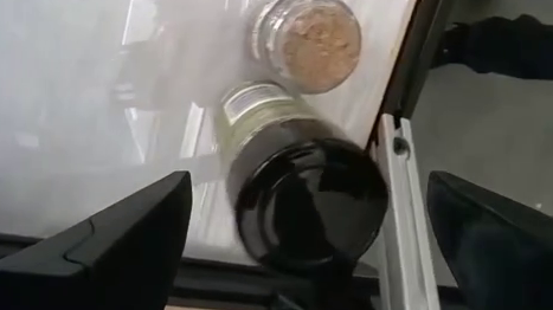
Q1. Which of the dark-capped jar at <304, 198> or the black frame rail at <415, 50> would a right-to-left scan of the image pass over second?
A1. the dark-capped jar

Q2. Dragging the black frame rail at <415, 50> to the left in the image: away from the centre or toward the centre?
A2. toward the centre

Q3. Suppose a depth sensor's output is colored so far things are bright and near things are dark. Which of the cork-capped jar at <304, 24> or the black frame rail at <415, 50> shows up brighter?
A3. the black frame rail

